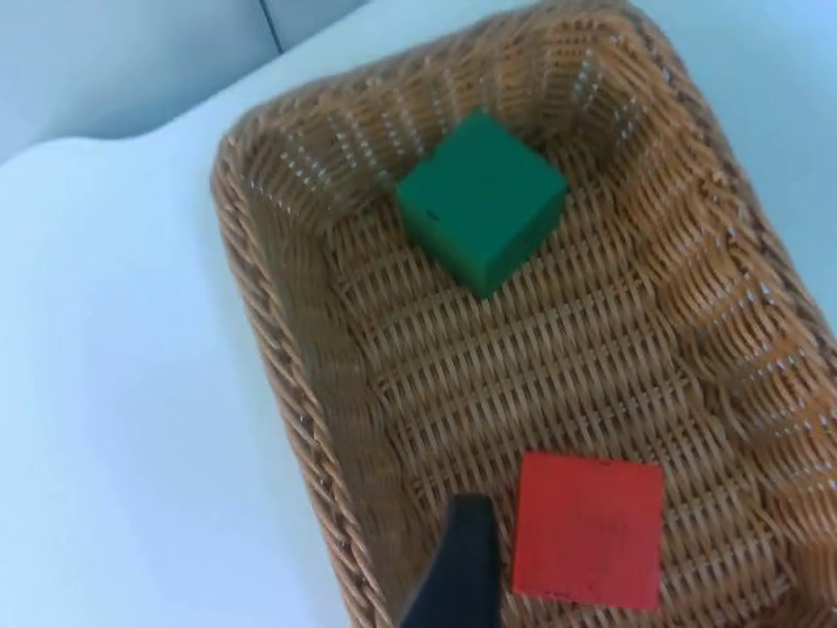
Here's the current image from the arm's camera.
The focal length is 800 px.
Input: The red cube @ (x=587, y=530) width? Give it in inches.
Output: Roughly 2.0 inches.
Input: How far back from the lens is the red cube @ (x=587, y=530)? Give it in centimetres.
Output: Maybe 28.0 centimetres.
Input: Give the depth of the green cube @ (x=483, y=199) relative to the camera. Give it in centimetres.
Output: The green cube @ (x=483, y=199) sits about 31.7 centimetres away.
